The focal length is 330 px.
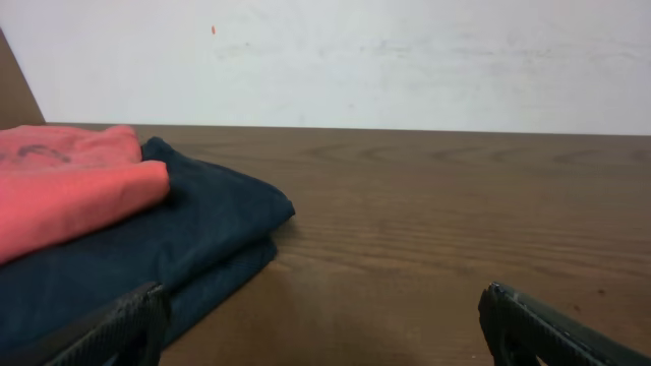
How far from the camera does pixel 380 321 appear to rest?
27.5cm

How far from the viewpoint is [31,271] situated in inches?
7.68

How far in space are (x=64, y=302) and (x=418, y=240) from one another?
0.998ft

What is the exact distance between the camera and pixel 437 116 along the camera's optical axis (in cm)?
59.9

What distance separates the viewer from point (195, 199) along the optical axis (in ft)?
0.907

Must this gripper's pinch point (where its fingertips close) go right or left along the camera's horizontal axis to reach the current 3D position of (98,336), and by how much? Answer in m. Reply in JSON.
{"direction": "left", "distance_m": 0.045}

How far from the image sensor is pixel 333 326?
0.888ft

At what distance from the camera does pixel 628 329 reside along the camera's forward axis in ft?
0.889

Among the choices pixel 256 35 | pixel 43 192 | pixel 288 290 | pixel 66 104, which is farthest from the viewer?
pixel 66 104

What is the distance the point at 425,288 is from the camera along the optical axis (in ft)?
1.003

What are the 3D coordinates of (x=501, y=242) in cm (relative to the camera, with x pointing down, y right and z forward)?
(6.4, 18.9, 35.9)

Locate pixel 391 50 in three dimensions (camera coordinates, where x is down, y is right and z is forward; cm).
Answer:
(-22.0, 10.3, 54.3)

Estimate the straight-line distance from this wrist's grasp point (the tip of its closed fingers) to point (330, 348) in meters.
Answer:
0.184

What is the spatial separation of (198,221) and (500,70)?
53.9 cm

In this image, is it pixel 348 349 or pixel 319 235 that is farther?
pixel 319 235

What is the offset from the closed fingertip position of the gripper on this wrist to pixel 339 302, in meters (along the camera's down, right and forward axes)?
(0.071, 0.010, 0.196)

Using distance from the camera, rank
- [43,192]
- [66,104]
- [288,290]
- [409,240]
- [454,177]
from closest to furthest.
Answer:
[43,192], [288,290], [409,240], [454,177], [66,104]

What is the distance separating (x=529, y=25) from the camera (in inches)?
20.38

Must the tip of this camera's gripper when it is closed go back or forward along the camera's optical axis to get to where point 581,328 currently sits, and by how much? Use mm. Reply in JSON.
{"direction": "back", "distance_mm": 29}

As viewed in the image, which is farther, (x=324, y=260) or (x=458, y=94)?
(x=458, y=94)

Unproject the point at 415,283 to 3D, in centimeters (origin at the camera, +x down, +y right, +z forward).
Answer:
(9.4, 8.2, 31.0)

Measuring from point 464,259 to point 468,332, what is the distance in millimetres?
86

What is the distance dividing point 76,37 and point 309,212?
51.1cm

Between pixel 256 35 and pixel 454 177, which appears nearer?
pixel 454 177

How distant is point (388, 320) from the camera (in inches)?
10.87

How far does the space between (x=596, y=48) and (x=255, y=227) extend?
615mm

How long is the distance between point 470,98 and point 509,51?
0.300 ft
